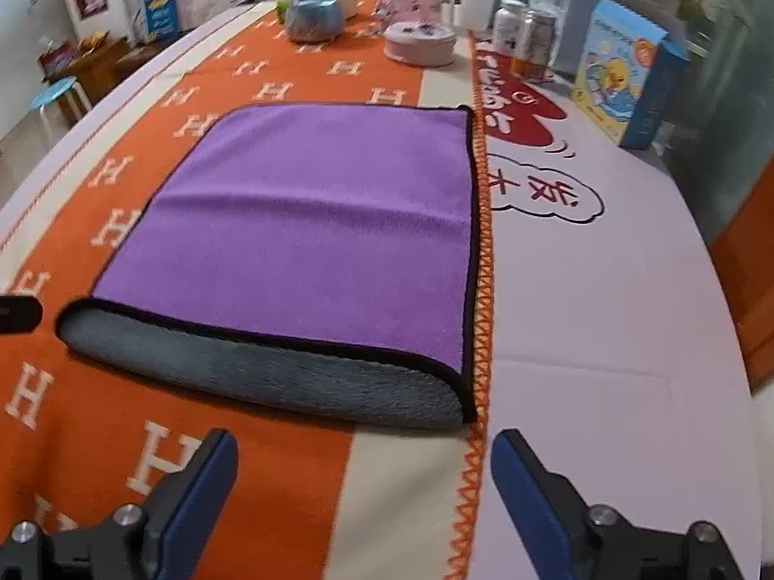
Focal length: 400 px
<question>If this photo were mirrored left to right, would the part of the light-blue box near 635,51 end up on the left half?</question>
<answer>Yes</answer>
<question>If the robot turned its wrist camera as little as possible so that the light-blue box near 635,51 just slipped out of view, would it turn left or right?</question>
<answer>Left</answer>
